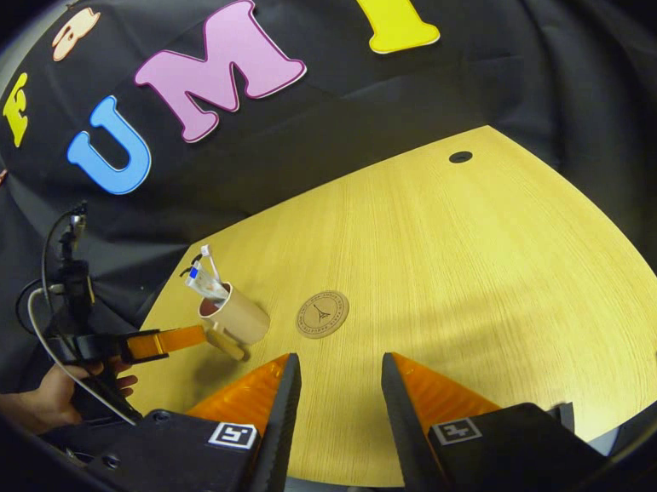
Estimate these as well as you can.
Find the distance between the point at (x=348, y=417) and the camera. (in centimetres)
Approximately 24.4cm
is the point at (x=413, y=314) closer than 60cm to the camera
Yep
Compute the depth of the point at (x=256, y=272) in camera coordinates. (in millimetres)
Approximately 578mm
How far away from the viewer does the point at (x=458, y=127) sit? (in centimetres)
Approximately 57.0cm
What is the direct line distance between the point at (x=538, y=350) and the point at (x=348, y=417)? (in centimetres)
Approximately 21.3cm
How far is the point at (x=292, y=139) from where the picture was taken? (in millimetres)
Approximately 626mm
